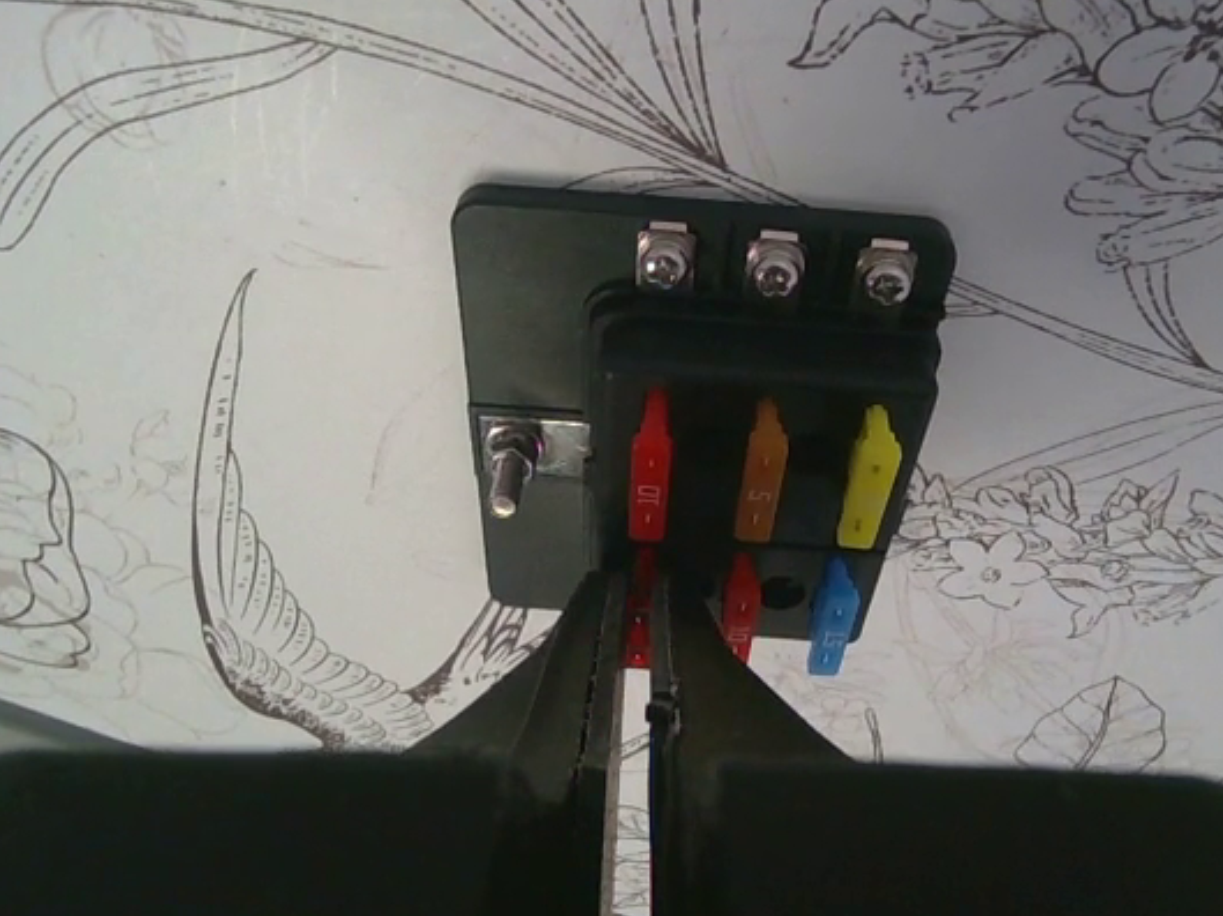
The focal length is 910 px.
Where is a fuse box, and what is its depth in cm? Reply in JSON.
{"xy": [703, 375], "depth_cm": 12.2}
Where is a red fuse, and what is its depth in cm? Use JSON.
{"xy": [653, 442], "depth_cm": 12.1}
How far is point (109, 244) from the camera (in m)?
0.137
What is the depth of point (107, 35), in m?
0.117
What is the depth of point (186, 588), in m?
0.192
